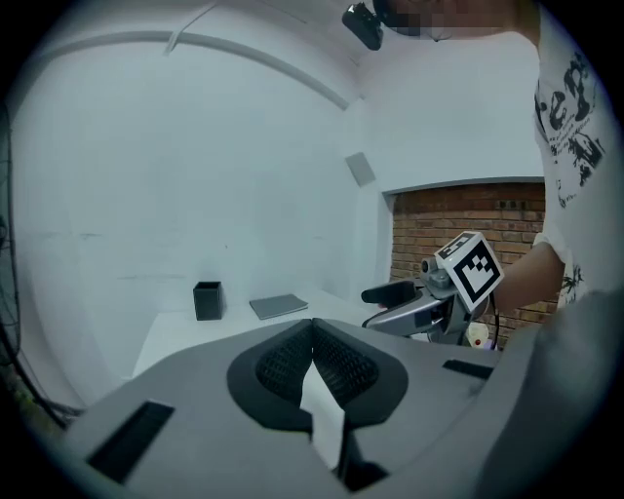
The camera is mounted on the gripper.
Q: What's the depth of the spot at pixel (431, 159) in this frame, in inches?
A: 26.9 in
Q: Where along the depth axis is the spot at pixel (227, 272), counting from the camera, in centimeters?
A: 55.1 cm
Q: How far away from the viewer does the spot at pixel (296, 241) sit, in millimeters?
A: 748 mm
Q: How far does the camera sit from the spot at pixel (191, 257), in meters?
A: 0.464 m
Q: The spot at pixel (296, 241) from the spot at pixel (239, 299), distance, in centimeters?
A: 38.9 cm
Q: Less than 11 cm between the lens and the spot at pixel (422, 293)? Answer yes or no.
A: No
